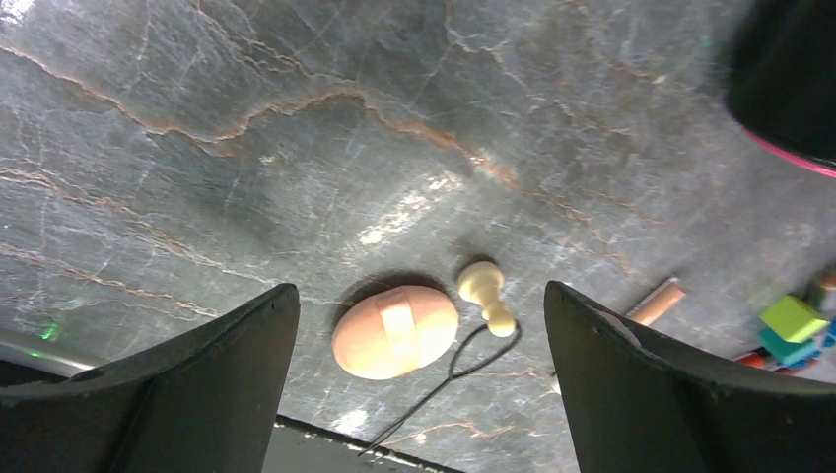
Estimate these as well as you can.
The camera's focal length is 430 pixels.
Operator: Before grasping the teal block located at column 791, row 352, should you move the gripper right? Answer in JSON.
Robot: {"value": true}
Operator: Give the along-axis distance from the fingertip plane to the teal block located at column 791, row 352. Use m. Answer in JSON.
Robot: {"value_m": 0.059}
